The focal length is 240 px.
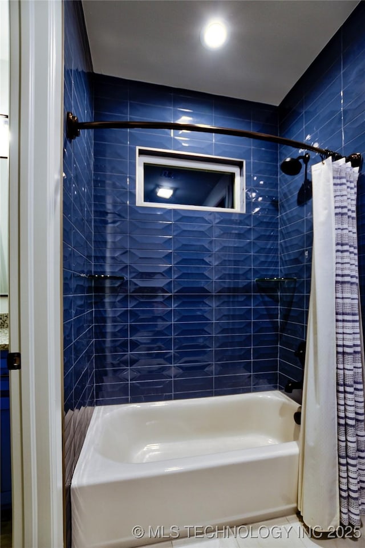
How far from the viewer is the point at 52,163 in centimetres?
85

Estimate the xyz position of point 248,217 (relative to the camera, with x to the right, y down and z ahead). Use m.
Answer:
(0.53, -0.46, 1.95)

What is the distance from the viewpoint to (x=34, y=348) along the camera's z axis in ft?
2.69

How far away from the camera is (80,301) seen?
4.27 ft

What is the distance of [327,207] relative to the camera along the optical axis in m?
1.25

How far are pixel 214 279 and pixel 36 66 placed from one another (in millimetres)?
1503

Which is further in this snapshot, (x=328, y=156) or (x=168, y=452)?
(x=168, y=452)

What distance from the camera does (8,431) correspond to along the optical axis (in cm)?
118

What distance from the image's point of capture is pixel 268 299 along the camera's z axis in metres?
1.98

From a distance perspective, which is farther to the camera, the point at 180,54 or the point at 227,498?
the point at 180,54

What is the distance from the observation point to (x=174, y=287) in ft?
5.93

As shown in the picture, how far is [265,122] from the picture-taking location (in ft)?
6.54

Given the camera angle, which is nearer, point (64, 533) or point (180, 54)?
point (64, 533)

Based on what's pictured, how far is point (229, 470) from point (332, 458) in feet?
1.62

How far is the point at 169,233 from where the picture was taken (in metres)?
1.80

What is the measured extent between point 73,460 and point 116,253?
1.18 m

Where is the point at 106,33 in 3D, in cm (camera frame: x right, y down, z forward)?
(-46, -144, 144)

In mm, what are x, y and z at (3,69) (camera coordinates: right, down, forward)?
(-1037, -1185, 1389)

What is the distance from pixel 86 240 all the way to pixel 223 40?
59.0 inches

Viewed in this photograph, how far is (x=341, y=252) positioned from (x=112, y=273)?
1416mm

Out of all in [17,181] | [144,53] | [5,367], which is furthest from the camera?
[144,53]

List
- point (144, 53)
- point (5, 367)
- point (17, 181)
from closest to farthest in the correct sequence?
point (17, 181) → point (5, 367) → point (144, 53)

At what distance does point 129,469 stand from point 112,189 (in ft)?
5.37
